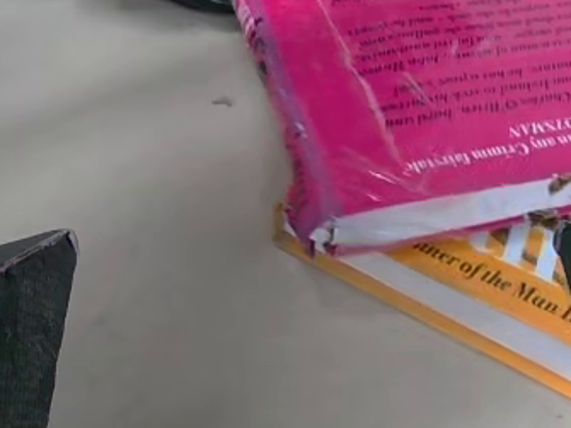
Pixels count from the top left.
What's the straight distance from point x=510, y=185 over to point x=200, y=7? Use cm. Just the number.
17.4
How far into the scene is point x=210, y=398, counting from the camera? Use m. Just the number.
0.229
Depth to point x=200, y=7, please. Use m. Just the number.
0.325
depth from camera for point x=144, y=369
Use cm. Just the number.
22.9
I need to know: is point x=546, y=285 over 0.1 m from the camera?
Yes.
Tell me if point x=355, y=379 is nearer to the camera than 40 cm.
Yes.
